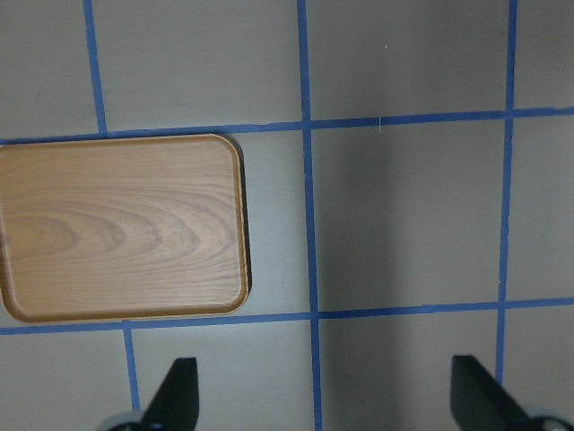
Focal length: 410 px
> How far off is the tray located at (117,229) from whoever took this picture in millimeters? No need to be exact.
approximately 514 mm
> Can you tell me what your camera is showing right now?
A wood-patterned tray with rounded corners lies on a pale surface marked with a grid of lines, and dark gripper tips show at the bottom edge.
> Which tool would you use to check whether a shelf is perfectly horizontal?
A spirit level
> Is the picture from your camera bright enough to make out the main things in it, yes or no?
Yes
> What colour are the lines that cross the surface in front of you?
Blue
